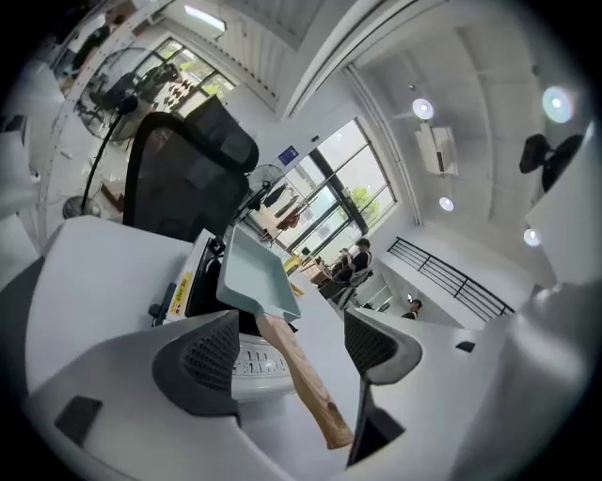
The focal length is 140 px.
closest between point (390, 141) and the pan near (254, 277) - the pan near (254, 277)
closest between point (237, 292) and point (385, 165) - point (237, 292)
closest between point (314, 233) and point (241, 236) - point (241, 236)
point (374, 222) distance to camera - 16.9 ft
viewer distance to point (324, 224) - 15.4 ft
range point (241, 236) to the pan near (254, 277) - 0.3 ft
